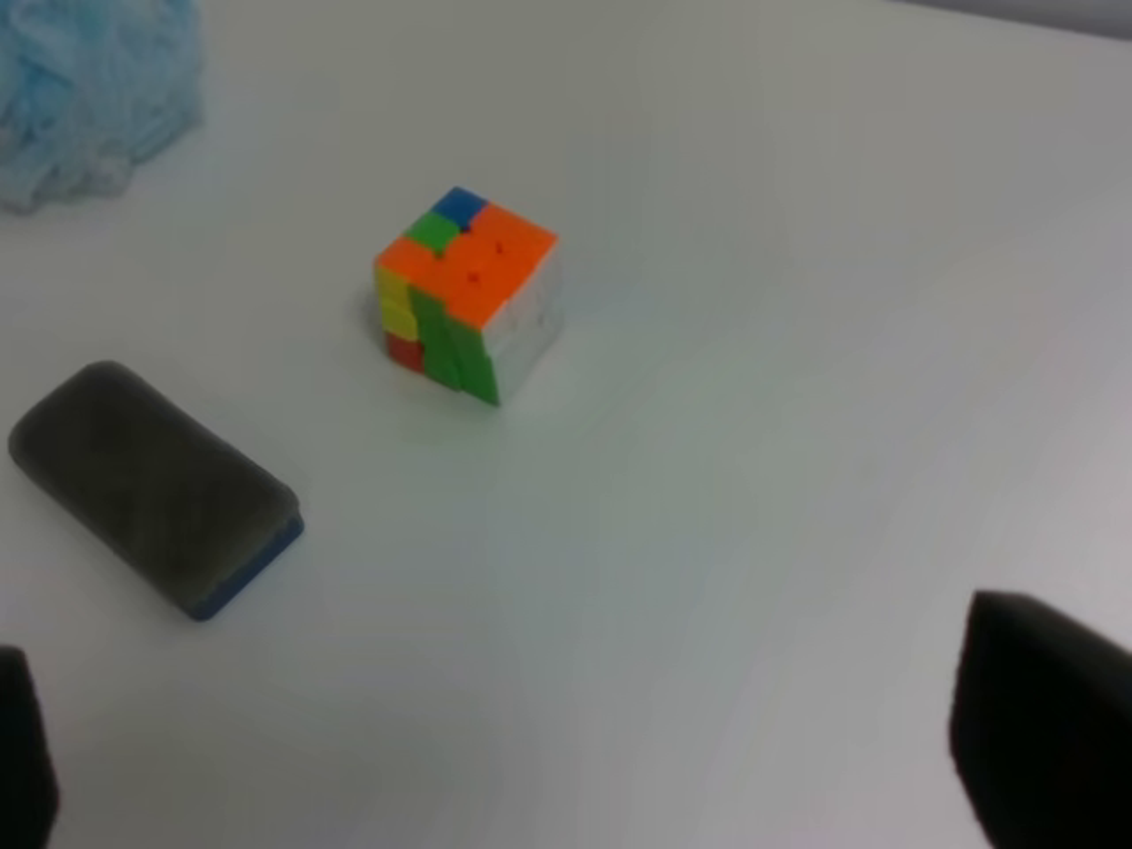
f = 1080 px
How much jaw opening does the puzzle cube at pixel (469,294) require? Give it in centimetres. approx. 8.2 centimetres
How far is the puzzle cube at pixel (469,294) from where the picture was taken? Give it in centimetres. approx. 42.1 centimetres
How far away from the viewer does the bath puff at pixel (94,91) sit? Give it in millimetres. approx. 496 millimetres
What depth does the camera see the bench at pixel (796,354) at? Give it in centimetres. approx. 47.1 centimetres
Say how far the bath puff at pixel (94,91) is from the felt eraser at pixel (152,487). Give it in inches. approx. 8.0 inches
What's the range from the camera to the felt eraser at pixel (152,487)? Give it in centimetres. approx. 41.5 centimetres
